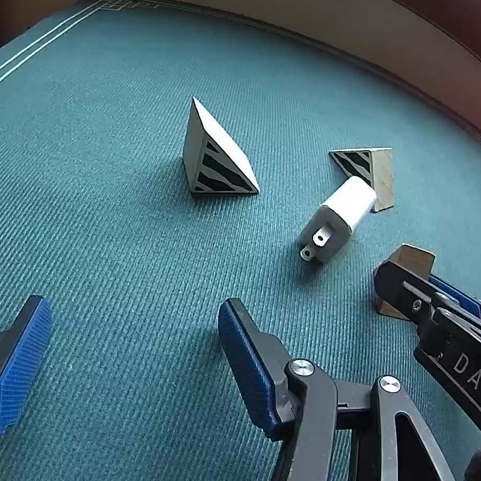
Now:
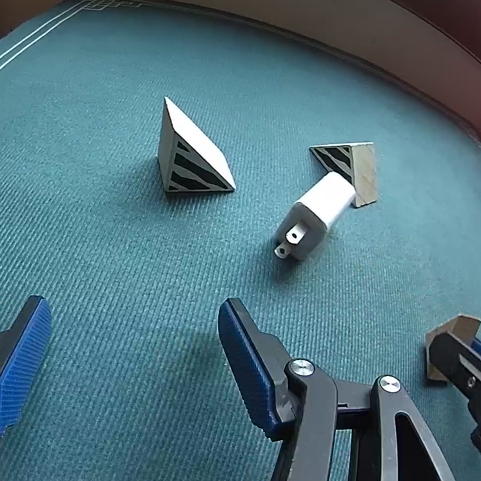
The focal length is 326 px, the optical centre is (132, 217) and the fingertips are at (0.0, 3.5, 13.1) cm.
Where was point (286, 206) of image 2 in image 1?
[309, 209]
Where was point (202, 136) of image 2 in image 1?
[227, 137]
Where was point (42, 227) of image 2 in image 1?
[67, 225]
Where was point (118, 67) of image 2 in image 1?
[138, 67]
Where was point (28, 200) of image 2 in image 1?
[52, 198]
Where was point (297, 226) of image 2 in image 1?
[323, 228]
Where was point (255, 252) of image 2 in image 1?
[280, 254]
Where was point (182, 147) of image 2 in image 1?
[211, 147]
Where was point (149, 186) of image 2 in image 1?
[174, 186]
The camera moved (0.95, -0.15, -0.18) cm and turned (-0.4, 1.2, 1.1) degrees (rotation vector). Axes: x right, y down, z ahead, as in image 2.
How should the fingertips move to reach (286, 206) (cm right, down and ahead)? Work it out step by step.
Same point in image 1: (309, 209)
Lens distortion: too large to triangulate
Depth by eye ≈ 17.3 cm
Right of the camera ≈ 8.9 cm
Down from the camera ≈ -0.6 cm
Offset = (right, down, depth) − fingertips = (8.9, -0.6, 17.3) − (0.0, 3.5, 13.1) = (8.9, -4.1, 4.2) cm
If I closed now, would that point be between the fingertips? no
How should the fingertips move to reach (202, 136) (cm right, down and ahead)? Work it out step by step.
Same point in image 1: (227, 137)
Lens distortion: too large to triangulate
Depth by eye ≈ 17.3 cm
Right of the camera ≈ 3.9 cm
Down from the camera ≈ -4.5 cm
Offset = (right, down, depth) − fingertips = (3.9, -4.5, 17.3) − (0.0, 3.5, 13.1) = (3.9, -8.0, 4.2) cm
If I closed now, would that point be between the fingertips? no
